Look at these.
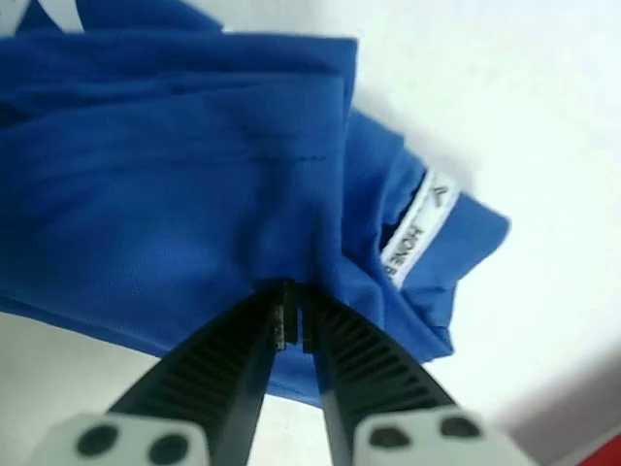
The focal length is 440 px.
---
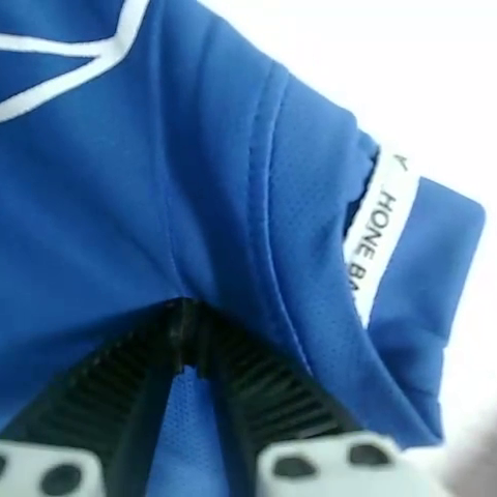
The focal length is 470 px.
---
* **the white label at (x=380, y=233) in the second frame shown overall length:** 0.035 m.
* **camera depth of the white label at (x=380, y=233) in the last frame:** 0.113 m.
